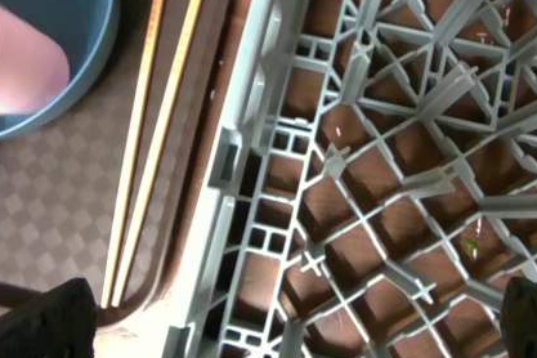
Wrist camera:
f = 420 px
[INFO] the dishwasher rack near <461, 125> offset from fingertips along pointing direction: 19.0 cm
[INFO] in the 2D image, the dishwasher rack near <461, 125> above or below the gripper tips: above
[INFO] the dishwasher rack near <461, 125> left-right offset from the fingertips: right by 11.3 cm
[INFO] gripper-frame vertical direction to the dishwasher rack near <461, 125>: down
